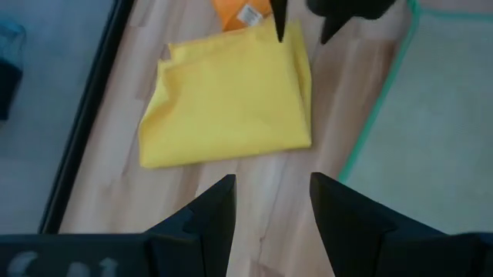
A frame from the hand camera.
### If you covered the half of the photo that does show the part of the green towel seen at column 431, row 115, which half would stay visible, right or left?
left

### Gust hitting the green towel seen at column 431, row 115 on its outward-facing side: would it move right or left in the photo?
left

